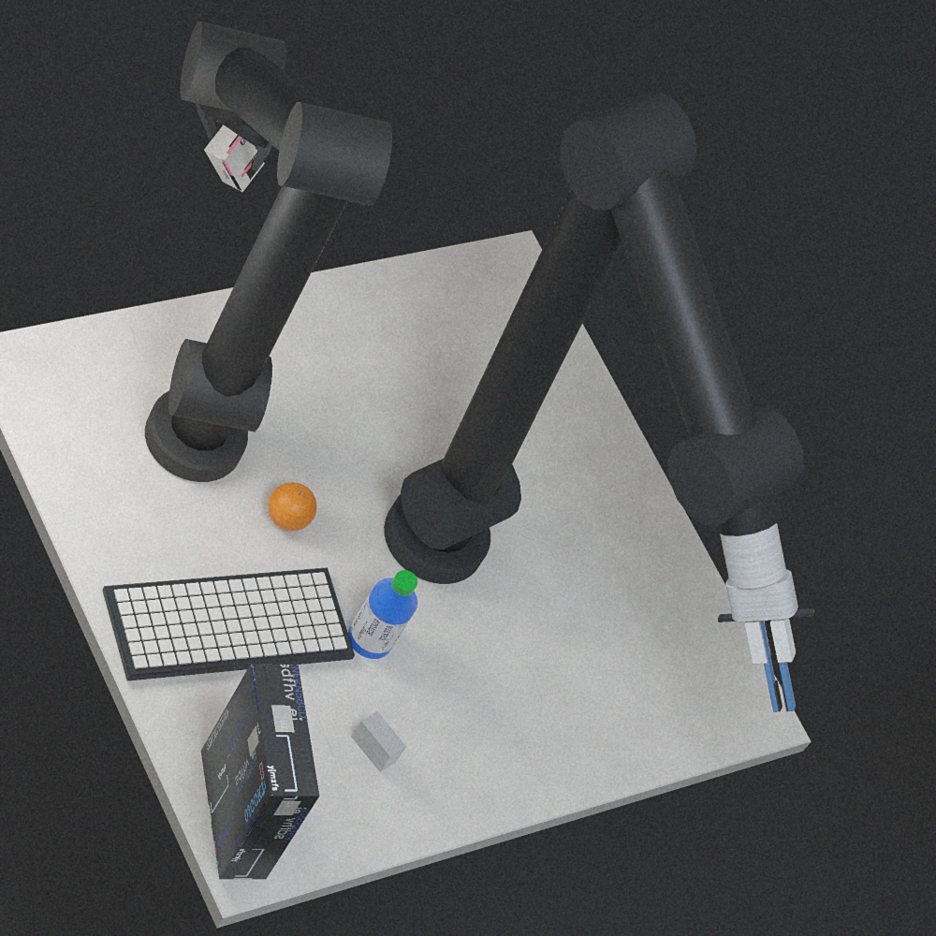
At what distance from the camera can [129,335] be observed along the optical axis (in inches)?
170.29

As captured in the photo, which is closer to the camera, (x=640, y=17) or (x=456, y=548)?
(x=456, y=548)

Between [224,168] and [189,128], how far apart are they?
4.470ft

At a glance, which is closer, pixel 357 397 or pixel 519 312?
pixel 519 312

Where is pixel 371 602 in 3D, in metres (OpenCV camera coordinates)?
(-0.120, 0.167, 4.106)

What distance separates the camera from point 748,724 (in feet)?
14.168

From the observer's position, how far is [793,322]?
234.09 inches

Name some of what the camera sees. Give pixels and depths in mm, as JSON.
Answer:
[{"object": "keyboard", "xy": [226, 622], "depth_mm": 4108}, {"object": "block", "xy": [378, 741], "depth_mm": 4059}]

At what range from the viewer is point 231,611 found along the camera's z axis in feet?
13.516

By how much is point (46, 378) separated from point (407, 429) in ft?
1.609

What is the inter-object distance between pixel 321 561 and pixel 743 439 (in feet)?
2.406

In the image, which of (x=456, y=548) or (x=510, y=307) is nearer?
(x=456, y=548)

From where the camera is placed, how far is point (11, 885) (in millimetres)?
4793

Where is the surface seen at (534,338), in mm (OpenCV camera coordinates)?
(80, -154, 3932)

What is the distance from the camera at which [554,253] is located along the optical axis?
151.09 inches

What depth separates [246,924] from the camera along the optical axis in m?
4.890

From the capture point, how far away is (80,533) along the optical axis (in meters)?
4.128

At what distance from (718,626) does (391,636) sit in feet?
1.640
